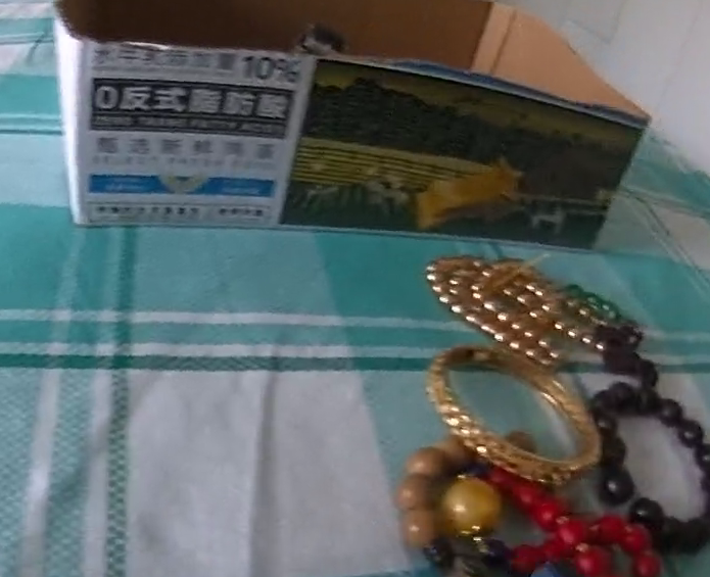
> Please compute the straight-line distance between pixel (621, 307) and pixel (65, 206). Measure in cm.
27.1 cm
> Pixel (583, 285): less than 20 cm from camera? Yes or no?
no
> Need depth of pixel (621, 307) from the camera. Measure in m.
0.307 m
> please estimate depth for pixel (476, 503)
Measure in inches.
6.5 in
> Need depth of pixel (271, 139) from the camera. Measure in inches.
9.7 in
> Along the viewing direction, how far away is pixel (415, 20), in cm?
43.2 cm
